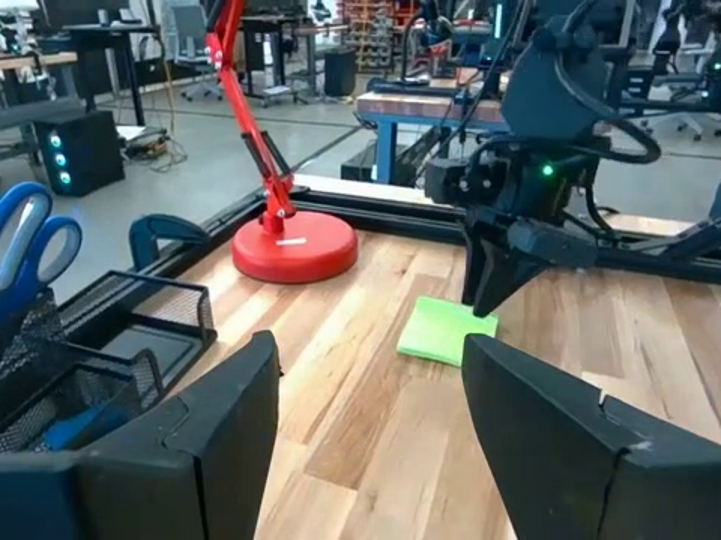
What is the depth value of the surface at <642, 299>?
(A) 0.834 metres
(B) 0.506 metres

B

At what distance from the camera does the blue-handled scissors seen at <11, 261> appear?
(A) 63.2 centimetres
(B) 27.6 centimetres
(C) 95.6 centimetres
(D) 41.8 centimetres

B

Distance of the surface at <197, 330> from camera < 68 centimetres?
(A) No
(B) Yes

B

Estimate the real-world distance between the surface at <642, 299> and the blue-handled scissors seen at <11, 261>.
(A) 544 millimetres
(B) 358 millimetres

A

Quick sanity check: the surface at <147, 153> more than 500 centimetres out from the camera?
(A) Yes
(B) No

B

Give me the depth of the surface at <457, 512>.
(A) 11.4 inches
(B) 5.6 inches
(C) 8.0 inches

A

